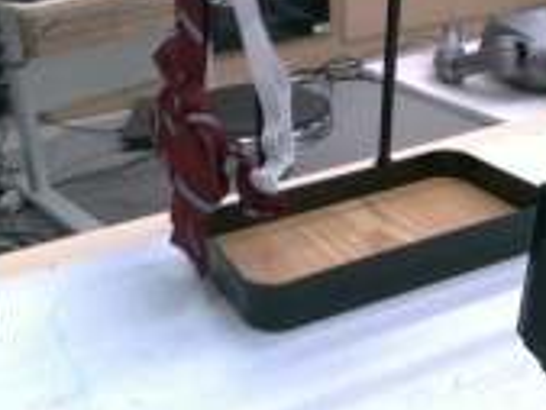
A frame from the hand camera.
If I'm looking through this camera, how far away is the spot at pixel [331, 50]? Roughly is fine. 118 in
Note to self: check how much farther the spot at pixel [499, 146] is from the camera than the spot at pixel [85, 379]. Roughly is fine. 9 in
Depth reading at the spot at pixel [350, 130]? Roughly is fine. 95 in
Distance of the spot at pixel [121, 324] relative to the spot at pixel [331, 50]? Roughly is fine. 108 in
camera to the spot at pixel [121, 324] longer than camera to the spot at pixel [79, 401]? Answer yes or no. yes
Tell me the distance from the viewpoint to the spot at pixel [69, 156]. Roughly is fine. 92 in
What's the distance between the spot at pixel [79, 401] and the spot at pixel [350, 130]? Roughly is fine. 84 in
